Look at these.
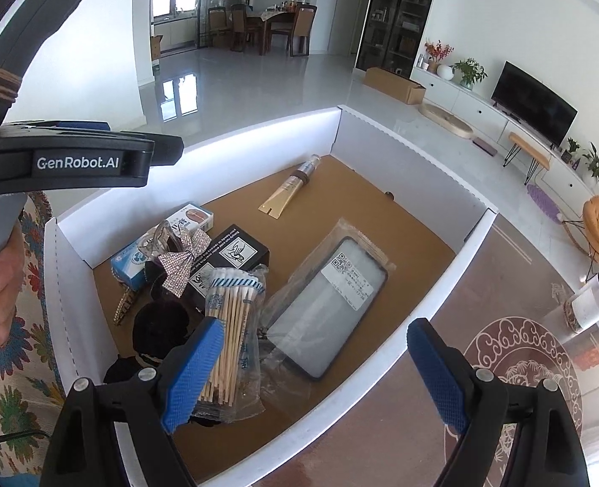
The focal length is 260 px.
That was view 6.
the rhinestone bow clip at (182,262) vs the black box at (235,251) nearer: the rhinestone bow clip
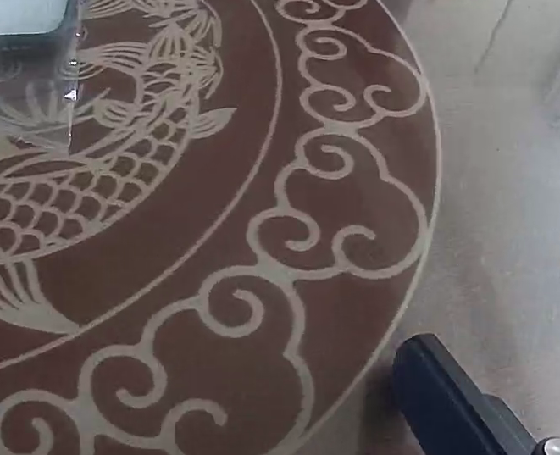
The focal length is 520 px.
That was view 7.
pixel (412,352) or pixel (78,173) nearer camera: pixel (412,352)
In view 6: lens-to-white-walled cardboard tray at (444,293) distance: 18 centimeters
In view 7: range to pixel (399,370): 12 centimeters
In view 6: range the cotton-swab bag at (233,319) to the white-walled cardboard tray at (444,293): 17 centimeters
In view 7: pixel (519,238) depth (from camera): 15 centimeters
